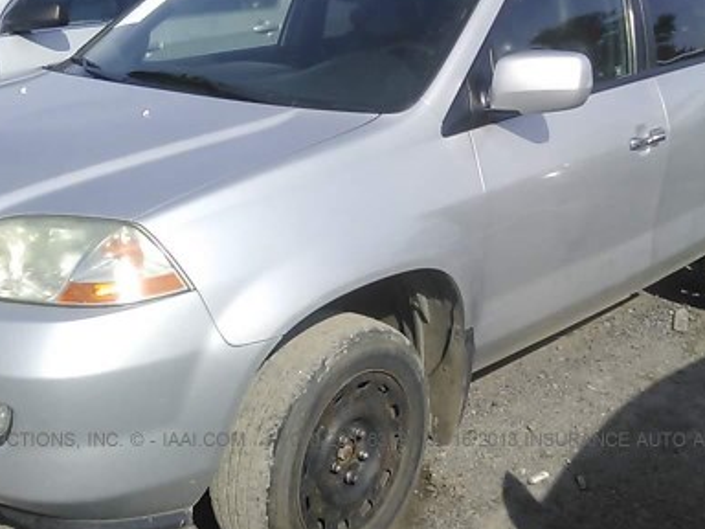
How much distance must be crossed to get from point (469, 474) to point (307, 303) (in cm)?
129

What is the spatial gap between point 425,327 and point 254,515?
84 cm

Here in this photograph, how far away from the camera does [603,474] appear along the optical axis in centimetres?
355

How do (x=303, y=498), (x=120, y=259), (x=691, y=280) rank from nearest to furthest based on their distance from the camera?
(x=120, y=259) < (x=303, y=498) < (x=691, y=280)

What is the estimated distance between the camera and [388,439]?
296 cm

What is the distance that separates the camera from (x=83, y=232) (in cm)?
235

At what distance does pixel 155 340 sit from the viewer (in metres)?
2.27

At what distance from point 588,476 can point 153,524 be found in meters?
1.68

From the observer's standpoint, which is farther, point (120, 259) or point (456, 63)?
point (456, 63)

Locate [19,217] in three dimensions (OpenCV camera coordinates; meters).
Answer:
(-0.80, -0.11, 2.37)

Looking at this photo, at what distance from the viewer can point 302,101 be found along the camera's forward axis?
9.88 feet

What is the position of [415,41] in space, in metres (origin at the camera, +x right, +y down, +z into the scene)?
(0.20, -0.69, 3.14)

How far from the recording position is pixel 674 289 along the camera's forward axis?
527 centimetres

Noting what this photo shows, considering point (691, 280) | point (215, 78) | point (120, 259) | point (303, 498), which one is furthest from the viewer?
point (691, 280)

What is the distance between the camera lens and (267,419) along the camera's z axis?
2.51m

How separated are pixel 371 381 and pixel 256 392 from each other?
420 mm

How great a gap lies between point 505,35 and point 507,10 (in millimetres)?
88

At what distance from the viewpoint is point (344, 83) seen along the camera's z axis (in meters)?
3.09

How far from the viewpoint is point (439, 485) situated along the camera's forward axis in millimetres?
3432

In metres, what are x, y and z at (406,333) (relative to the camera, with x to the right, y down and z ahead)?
(0.16, 0.21, 3.15)

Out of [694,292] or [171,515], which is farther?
[694,292]

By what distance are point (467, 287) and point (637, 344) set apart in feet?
6.30

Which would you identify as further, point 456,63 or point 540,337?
point 540,337
